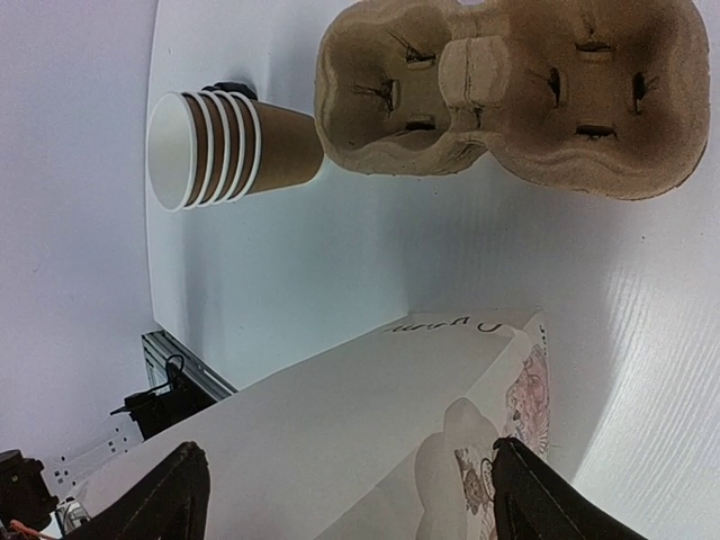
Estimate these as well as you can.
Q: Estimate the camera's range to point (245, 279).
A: 46.2 cm
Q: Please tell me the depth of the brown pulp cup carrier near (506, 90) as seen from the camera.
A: 14.9 cm
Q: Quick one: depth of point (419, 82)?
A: 22.0 cm
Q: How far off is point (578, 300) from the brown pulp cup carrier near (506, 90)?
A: 14.6 cm
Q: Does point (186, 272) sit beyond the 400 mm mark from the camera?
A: yes
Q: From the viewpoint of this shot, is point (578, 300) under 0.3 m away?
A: yes
